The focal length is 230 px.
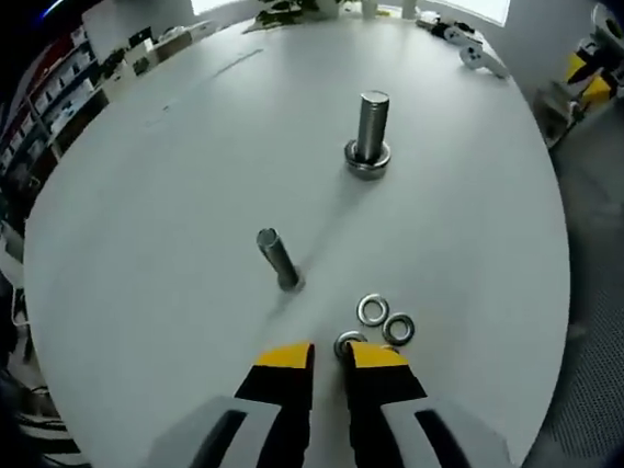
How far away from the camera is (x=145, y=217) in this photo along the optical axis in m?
0.185

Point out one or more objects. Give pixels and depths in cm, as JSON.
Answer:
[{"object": "thin threaded stud", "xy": [279, 261], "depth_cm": 10.4}, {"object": "thicker stud", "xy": [370, 133], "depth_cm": 14.3}, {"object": "white table", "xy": [158, 193], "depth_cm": 19.8}]

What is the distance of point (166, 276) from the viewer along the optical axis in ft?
0.503

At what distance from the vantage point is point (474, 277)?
13.0cm

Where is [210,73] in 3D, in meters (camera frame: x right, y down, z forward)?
(-0.211, -0.323, 0.353)

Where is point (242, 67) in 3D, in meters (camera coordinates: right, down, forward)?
(-0.134, -0.312, 0.339)

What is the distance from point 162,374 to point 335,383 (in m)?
0.122

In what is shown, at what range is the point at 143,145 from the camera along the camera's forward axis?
25.5 cm

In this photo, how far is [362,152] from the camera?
16.0cm

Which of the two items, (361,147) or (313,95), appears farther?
(313,95)

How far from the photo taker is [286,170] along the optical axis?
189 mm

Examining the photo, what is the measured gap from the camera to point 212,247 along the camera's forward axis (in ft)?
0.528

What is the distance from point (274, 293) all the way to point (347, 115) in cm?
19.1

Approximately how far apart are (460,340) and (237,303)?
145mm

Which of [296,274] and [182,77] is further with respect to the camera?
[182,77]

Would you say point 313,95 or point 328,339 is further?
point 313,95

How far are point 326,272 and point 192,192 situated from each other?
142 mm

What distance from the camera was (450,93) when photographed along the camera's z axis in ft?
0.810
